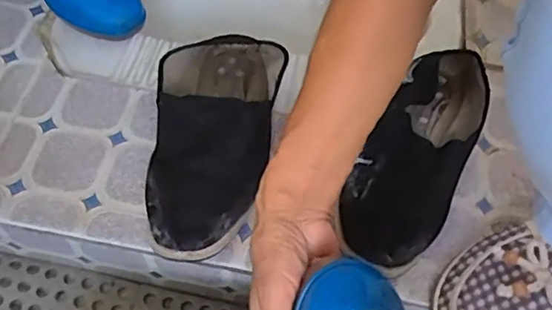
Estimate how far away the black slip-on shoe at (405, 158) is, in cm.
54.0
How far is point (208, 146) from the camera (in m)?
0.52
